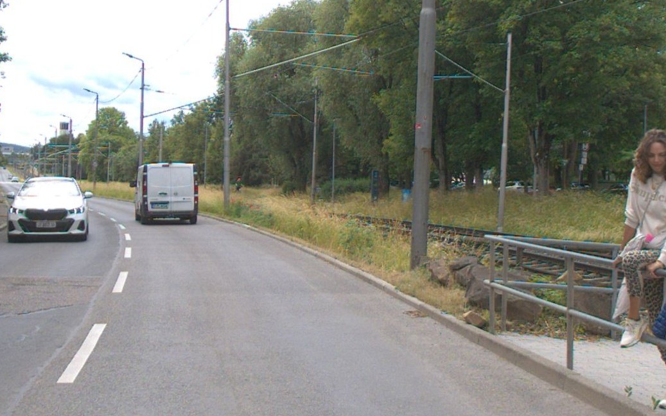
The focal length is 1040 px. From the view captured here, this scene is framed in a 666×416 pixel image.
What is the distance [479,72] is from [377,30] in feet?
34.3

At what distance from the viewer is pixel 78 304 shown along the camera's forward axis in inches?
485

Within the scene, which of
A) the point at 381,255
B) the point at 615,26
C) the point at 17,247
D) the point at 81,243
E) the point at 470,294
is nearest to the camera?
the point at 470,294

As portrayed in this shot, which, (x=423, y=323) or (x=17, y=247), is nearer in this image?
(x=423, y=323)

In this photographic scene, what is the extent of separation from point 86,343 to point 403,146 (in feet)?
165

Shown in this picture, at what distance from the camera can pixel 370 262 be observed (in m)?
18.8

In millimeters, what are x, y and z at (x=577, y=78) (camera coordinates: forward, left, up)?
(48361, -11308, 5709)

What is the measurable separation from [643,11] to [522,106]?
6495 millimetres

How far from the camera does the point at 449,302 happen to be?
11493 mm

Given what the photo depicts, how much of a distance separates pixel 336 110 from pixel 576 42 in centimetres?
3316

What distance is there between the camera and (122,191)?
238 feet

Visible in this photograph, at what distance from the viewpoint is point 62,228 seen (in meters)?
24.9

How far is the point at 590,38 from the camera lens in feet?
144

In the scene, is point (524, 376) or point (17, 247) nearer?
point (524, 376)

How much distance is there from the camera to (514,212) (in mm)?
48289

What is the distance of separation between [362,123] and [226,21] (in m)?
35.6

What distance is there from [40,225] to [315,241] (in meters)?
6.75

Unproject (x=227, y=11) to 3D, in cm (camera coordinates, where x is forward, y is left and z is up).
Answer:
(3948, 408, 720)

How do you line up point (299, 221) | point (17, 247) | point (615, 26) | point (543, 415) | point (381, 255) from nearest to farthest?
1. point (543, 415)
2. point (381, 255)
3. point (17, 247)
4. point (299, 221)
5. point (615, 26)

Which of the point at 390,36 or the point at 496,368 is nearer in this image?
the point at 496,368

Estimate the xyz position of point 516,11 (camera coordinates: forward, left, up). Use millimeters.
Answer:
(44483, -7837, 7991)

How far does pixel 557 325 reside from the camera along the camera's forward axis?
35.1 ft

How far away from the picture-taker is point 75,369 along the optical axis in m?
8.25
